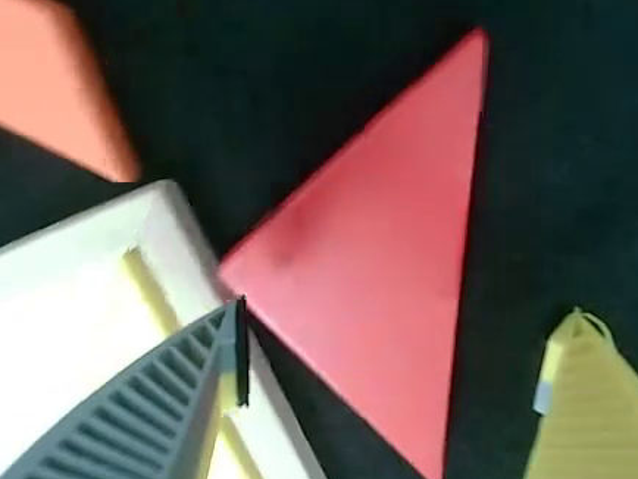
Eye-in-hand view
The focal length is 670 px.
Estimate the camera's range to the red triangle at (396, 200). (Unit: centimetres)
13.6 centimeters
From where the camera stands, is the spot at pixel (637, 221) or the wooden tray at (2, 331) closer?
The spot at pixel (637, 221)
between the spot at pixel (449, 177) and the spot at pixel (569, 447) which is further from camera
The spot at pixel (449, 177)
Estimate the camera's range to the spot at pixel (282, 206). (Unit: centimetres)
13.9 centimeters
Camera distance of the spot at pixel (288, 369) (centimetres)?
15.3 centimeters
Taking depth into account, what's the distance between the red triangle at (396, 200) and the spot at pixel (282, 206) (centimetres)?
2.3 centimeters
